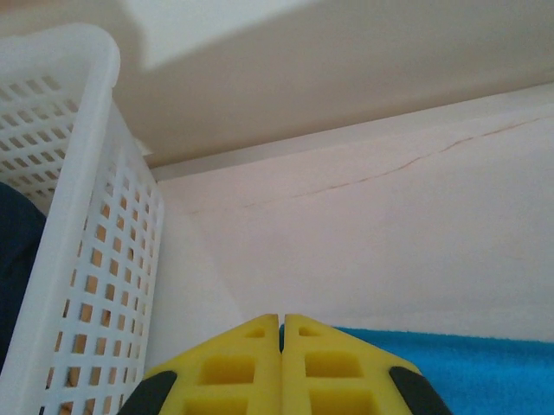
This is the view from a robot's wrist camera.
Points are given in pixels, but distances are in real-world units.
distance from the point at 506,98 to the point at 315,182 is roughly 12.1 centimetres
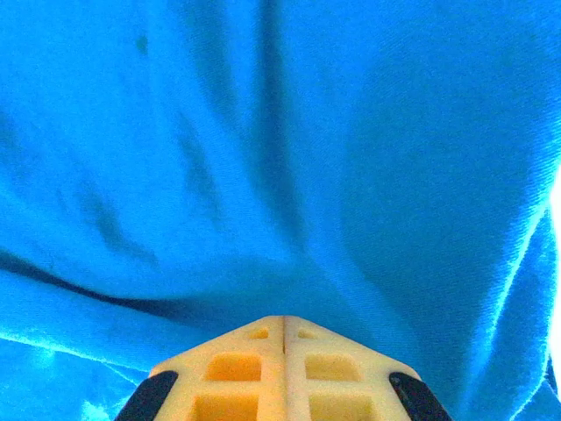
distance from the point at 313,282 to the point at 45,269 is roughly 12.5 centimetres
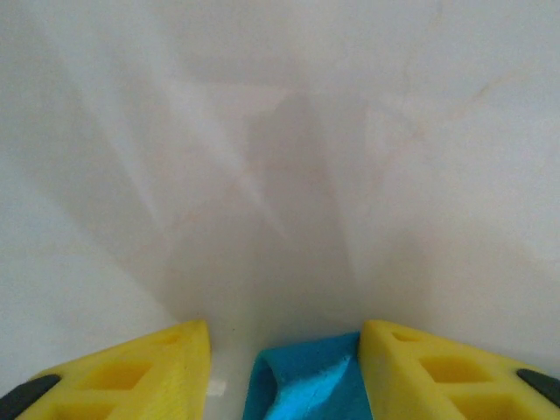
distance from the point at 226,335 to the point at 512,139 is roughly 8.8 centimetres
